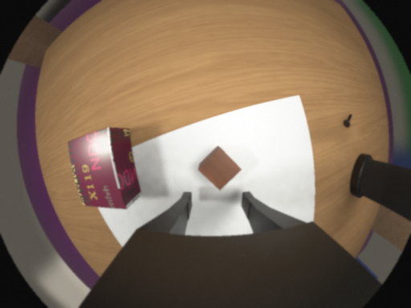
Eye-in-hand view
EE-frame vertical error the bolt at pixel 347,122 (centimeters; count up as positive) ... +9.6
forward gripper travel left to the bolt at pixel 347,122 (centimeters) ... 0.8
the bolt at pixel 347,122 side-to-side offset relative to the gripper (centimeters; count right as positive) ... +21.0
